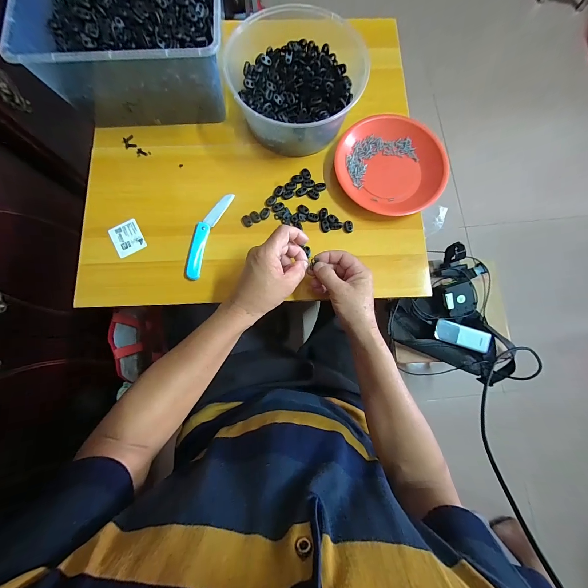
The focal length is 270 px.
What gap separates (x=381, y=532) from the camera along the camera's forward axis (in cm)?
21.8

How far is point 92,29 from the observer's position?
0.431 meters

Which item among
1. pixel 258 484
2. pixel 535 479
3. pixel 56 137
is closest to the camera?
pixel 258 484

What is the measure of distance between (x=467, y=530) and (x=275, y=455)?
0.643 ft

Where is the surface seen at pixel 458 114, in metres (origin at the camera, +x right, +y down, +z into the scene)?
(1.012, -1.104, 1.658)

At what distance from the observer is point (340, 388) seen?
0.522 m

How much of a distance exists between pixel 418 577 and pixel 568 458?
1.239 meters

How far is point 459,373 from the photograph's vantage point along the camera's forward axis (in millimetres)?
895

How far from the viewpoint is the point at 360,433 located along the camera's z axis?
1.502 feet

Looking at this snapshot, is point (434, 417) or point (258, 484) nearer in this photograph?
point (258, 484)

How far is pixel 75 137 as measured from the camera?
58.7cm

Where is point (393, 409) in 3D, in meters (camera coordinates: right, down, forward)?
(0.134, 0.156, 0.364)

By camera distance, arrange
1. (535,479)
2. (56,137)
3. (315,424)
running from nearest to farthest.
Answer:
(315,424), (56,137), (535,479)

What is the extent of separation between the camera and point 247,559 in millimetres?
183

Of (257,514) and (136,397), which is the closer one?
(257,514)

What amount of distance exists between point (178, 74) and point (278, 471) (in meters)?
0.567

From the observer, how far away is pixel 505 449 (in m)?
0.976

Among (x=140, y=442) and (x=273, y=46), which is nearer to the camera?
(x=140, y=442)

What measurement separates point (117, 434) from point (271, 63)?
0.623 meters

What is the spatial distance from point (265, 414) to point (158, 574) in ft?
0.739

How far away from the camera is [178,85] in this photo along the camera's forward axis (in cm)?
43.8

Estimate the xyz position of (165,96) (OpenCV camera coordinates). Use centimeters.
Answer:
(-21.7, -33.4, 45.5)

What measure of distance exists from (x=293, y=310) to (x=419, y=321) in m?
0.421
